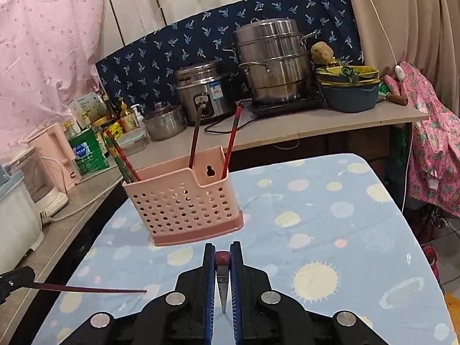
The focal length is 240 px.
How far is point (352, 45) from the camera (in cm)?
87.1
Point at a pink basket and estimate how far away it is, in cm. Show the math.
Location: (183, 204)
Endpoints: (170, 160), (194, 241)
Size in the image = √((194 - 170)² + (241 - 160)²) = 84 px
True size ≈ 15.9 cm
Distance = focal length · true size / size in the image = 240 · 15.9 / 84 = 45.4 cm
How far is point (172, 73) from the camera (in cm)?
117.8
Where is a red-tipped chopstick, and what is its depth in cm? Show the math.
Location: (238, 112)
Endpoints: (222, 179), (240, 105)
Size in the image = √((240 - 222)² + (179 - 105)²) = 76 px
True size ≈ 13.2 cm
Distance = focal length · true size / size in the image = 240 · 13.2 / 76 = 41.7 cm
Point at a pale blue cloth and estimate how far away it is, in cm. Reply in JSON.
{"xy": [342, 249], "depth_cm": 32.9}
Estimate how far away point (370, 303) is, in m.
0.24
